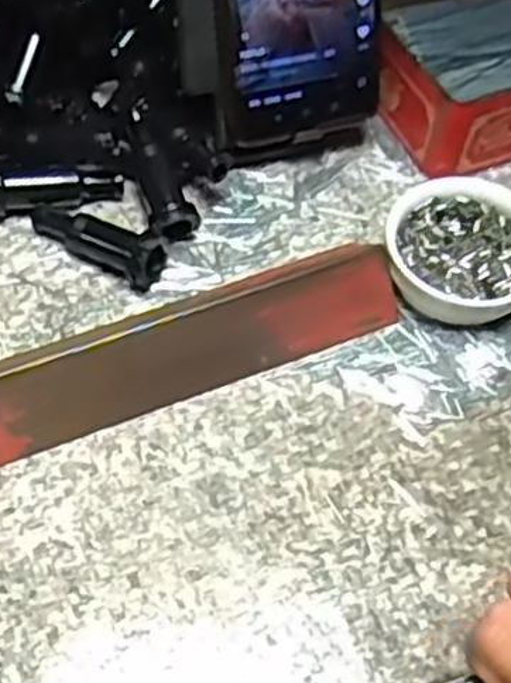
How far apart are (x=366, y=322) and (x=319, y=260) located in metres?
0.035

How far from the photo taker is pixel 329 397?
409 millimetres

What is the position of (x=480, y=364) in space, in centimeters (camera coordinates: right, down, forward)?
(10.0, 1.1, 42.5)

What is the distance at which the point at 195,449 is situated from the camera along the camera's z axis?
1.271ft

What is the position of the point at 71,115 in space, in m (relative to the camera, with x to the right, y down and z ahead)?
(-0.092, -0.113, 0.477)

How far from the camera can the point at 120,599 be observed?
0.346m

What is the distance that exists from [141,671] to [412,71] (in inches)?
12.24

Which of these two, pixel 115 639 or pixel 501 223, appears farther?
pixel 501 223

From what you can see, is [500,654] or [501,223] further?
[501,223]

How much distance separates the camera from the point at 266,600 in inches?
13.80

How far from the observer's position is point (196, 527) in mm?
366

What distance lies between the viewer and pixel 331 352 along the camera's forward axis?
1.389 feet

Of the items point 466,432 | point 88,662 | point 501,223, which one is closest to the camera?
point 88,662

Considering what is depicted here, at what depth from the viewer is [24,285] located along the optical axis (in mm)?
434

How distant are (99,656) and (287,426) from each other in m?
0.125

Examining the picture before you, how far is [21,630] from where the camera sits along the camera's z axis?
33.5 cm

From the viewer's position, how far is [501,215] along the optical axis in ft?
1.480

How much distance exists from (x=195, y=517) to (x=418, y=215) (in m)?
0.182

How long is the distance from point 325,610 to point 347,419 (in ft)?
0.288

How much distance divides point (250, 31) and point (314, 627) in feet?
0.884

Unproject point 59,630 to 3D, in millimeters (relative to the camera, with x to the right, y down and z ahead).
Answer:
(-73, 108, 337)

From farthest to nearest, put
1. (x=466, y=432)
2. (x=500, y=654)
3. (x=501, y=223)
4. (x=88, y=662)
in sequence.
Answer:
(x=501, y=223), (x=466, y=432), (x=88, y=662), (x=500, y=654)
